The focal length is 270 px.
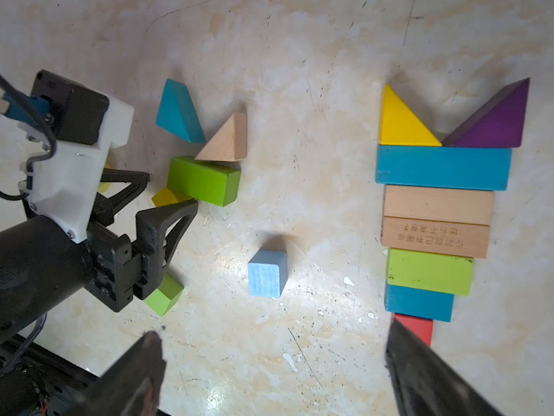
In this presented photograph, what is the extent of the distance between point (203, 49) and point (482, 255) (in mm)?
293

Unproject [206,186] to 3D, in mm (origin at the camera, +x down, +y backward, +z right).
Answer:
(-19, -248, -65)

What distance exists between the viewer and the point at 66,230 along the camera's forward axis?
19.0 centimetres

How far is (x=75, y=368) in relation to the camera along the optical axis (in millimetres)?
393

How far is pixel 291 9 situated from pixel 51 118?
198mm

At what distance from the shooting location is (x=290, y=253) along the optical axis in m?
0.27

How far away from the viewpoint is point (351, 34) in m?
0.22

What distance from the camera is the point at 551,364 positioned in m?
0.23

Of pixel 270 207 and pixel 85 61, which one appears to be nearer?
pixel 270 207

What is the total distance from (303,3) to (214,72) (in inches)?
3.88

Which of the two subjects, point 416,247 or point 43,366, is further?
point 43,366

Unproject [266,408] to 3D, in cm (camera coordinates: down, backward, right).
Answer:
(20.6, -31.4, -1.2)

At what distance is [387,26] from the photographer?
0.691 feet

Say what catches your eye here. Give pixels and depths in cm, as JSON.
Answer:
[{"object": "wooden block", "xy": [438, 207], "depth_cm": 21.4}]

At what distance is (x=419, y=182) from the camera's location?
21.3 centimetres

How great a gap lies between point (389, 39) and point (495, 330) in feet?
0.79

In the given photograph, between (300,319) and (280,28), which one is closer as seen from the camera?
(280,28)

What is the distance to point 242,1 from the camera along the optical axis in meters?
0.24
